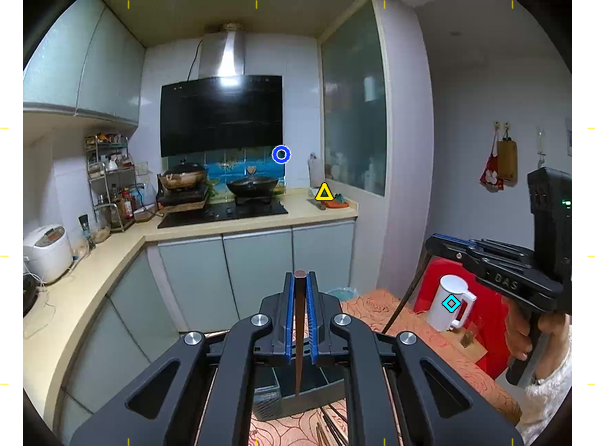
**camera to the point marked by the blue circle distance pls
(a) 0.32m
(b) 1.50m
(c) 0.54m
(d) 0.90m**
(b) 1.50m

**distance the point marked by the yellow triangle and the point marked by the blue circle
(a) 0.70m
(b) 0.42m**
(b) 0.42m

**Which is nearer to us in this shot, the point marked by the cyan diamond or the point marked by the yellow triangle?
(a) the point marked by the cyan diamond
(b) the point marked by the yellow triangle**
(a) the point marked by the cyan diamond

